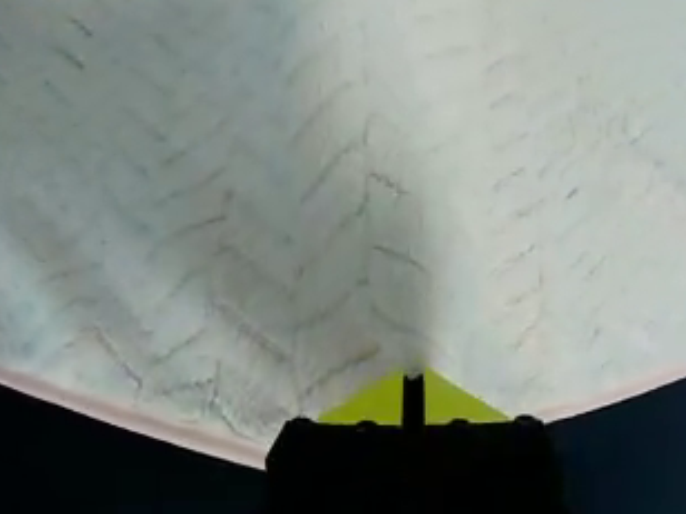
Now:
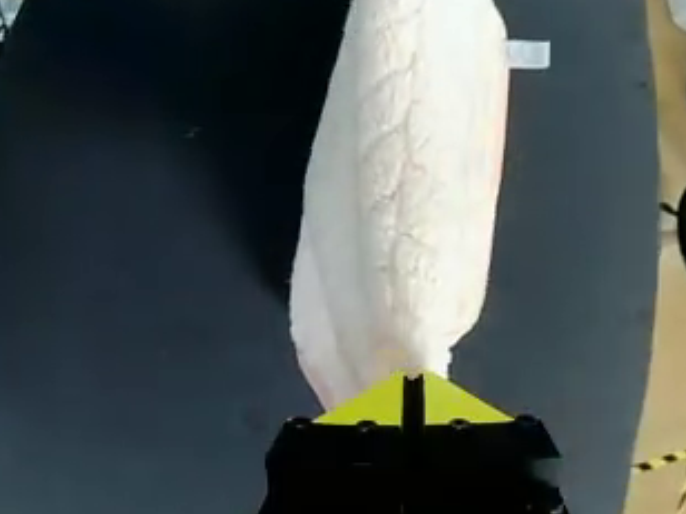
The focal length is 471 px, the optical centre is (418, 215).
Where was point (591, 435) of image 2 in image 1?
out of view
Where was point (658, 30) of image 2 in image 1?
out of view
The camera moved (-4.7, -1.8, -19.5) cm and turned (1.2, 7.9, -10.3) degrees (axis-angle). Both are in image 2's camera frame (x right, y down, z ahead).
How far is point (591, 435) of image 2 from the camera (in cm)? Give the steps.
Same point in image 1: out of view, so can't triangulate
Depth by eye ≈ 42.2 cm
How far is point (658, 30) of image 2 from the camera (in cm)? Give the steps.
Same point in image 1: out of view, so can't triangulate
Depth by eye ≈ 164.9 cm
